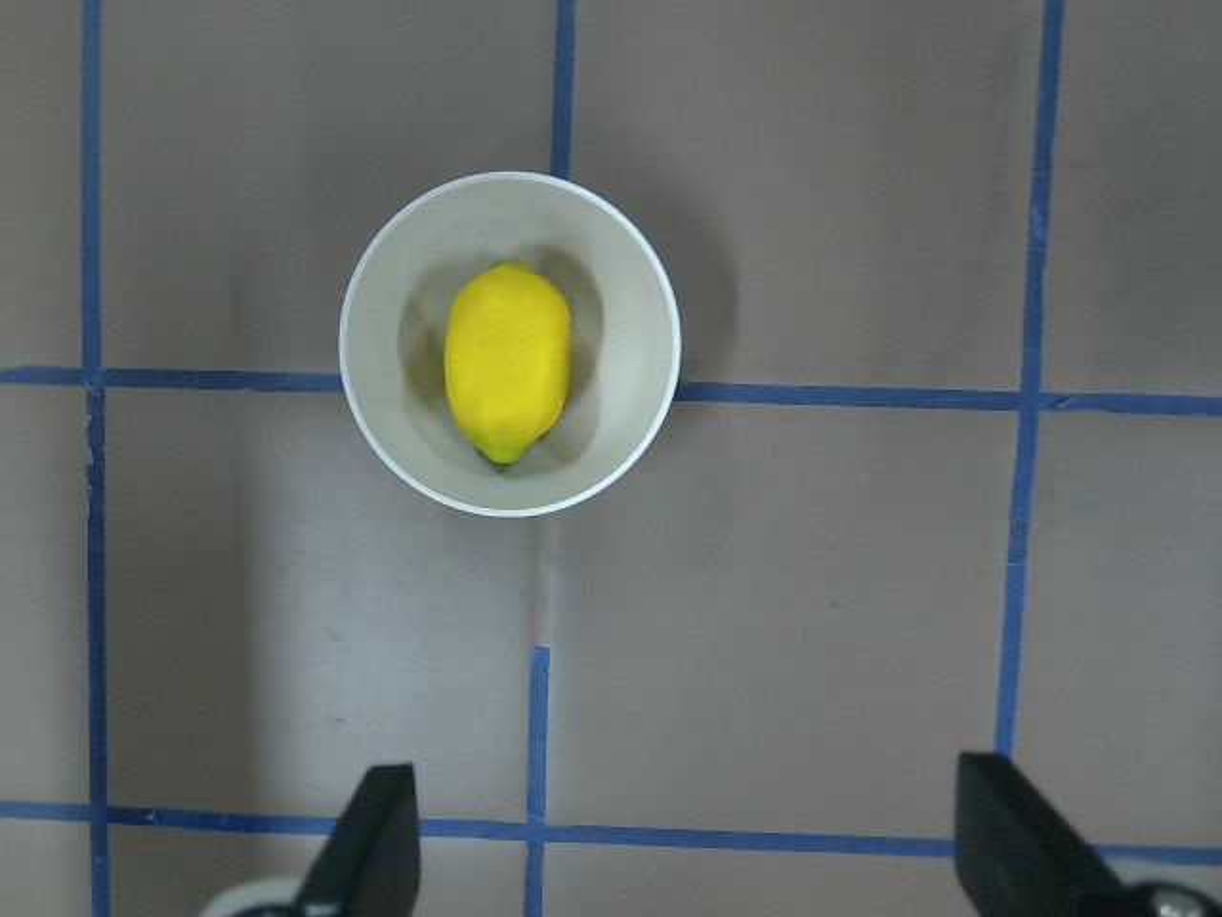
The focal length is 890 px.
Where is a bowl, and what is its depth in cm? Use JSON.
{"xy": [482, 220], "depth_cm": 41.2}
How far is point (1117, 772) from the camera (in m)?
0.47
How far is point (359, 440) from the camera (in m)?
0.47
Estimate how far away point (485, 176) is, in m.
0.38
